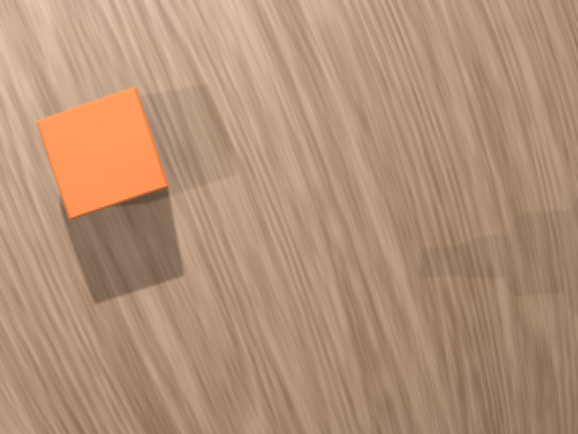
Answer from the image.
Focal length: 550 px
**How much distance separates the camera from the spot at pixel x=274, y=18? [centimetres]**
Approximately 29.6 cm

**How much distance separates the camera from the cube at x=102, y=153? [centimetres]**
Approximately 23.6 cm

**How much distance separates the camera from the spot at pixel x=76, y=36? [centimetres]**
Approximately 27.1 cm

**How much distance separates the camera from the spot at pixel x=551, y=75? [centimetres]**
Approximately 34.5 cm

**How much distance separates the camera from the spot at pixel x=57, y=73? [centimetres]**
Approximately 27.1 cm

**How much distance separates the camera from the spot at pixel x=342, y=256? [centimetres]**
Approximately 32.2 cm

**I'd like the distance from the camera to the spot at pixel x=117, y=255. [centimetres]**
Approximately 29.1 cm

